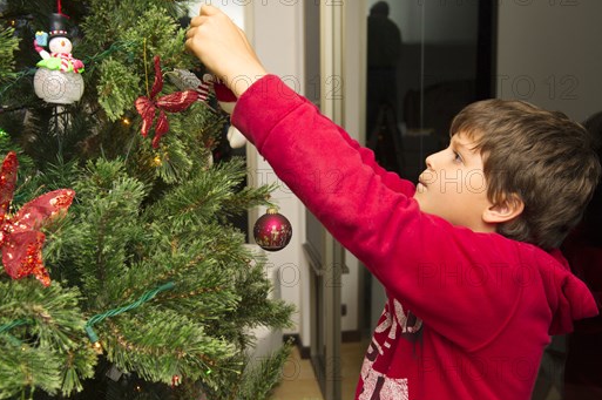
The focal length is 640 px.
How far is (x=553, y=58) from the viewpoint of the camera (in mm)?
1204

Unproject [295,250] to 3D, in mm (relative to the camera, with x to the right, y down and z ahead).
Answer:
(-27, 235, 2961)

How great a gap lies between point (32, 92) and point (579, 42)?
93 centimetres

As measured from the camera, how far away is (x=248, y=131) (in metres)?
0.79

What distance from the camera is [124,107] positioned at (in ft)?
2.64

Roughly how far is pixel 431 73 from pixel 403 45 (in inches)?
8.1

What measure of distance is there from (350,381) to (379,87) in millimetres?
1058

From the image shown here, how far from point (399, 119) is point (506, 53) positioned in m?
0.51

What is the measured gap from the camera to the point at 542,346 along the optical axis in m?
0.92

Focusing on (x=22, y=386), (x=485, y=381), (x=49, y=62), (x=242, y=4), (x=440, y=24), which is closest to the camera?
(x=22, y=386)

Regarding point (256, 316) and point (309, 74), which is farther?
point (309, 74)

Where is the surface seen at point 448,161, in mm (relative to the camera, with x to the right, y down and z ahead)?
(215, -56, 927)

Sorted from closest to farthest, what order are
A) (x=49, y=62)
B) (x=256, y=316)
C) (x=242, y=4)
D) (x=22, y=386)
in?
(x=22, y=386) → (x=49, y=62) → (x=256, y=316) → (x=242, y=4)

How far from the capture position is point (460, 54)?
4.58 ft

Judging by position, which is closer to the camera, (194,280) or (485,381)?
(194,280)

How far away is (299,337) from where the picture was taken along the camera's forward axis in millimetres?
2993

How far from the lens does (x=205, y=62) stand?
2.62ft

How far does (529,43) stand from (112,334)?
3.17 ft

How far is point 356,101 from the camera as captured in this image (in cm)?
210

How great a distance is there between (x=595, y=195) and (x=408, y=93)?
65 cm

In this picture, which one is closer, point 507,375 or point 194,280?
point 194,280

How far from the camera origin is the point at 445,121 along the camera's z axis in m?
1.49

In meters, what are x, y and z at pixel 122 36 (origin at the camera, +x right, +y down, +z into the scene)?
(-0.23, -0.21, 0.82)
